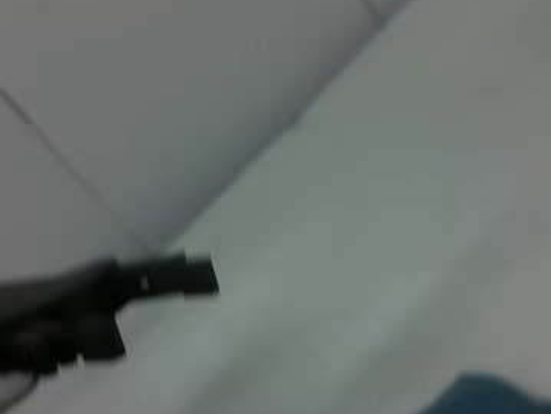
[request] Which is the more distant of point (405,134) and point (114,238)?
(A) point (405,134)
(B) point (114,238)
[reply] B
[request] What's the camera depth reading for point (303,405)?
(A) 10.1 in
(B) 21.9 in
(C) 102.7 in
(D) 47.4 in
[reply] B
[request] What distance separates point (470,243) from the camera?
(A) 33.3 in
(B) 23.1 in
[reply] B
[request] Point (198,132) closer than 30 in to the lens?
(A) Yes
(B) No
[reply] B
[request] Using depth, how far is point (198,132) from point (303,405)?
(A) 42.3 in
(B) 20.9 in
[reply] B
[request] I want to know how far point (247,344) is from the camera.
(A) 119.2 in
(B) 72.4 in
(C) 26.7 in
(D) 44.0 in
[reply] C
[request] Checking: how far is point (369,261) from my camera right now?
(A) 54.1 in
(B) 113.0 in
(C) 12.4 in
(D) 25.9 in
[reply] D
